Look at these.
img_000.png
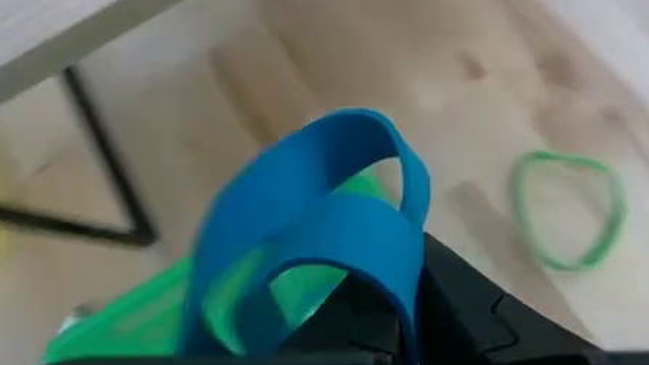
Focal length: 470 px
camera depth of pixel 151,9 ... 14.1 cm
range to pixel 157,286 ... 20.2 cm
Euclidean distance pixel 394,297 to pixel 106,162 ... 25.6 cm
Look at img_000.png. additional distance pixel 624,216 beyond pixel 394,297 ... 15.5 cm
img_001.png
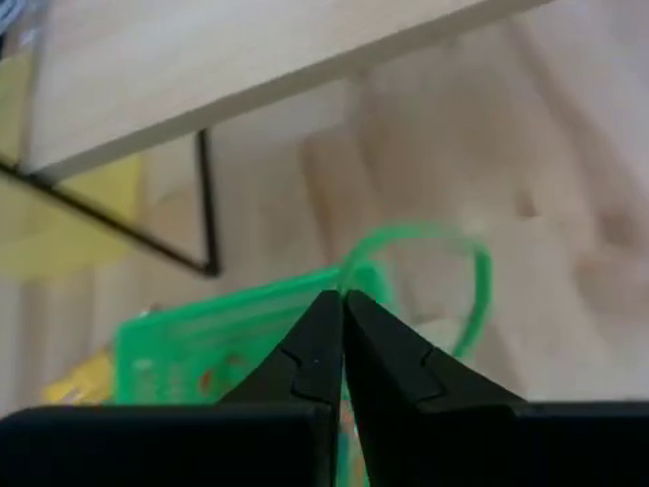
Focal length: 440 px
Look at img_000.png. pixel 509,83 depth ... 25.8 cm
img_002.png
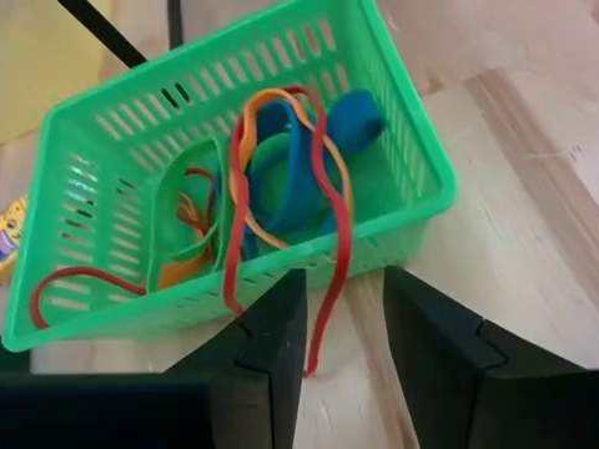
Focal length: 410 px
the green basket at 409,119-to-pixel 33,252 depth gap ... 3.4 cm
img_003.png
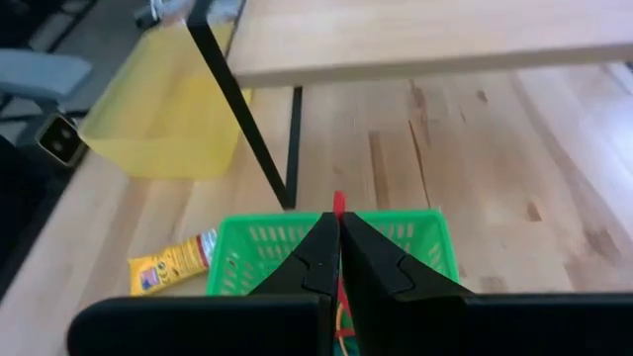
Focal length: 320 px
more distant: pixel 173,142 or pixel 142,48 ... Pixel 142,48
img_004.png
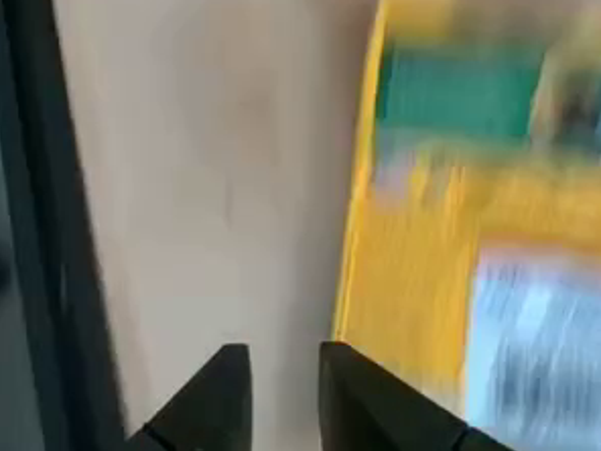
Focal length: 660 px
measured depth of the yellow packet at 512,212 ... 16.5 cm
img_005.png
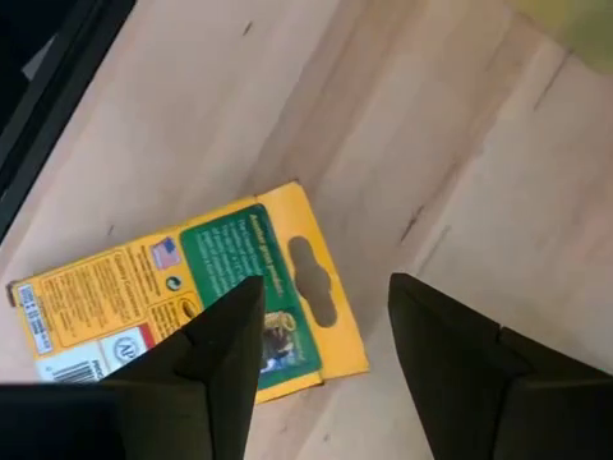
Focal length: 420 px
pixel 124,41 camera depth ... 15.6 cm
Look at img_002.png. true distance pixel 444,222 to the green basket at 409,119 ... 5.7 cm
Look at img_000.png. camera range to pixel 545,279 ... 22.7 cm
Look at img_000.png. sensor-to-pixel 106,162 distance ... 28.7 cm
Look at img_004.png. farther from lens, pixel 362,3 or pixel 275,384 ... Pixel 362,3
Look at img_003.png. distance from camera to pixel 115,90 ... 32.7 cm
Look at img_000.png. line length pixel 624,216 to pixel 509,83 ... 9.4 cm
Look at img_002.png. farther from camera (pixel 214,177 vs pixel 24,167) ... Pixel 24,167
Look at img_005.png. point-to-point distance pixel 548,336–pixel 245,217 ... 12.2 cm
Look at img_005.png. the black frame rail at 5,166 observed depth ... 15.8 cm
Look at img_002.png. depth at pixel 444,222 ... 16.1 cm
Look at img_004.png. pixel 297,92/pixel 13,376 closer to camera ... Pixel 13,376
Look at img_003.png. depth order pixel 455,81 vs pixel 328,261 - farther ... Pixel 455,81
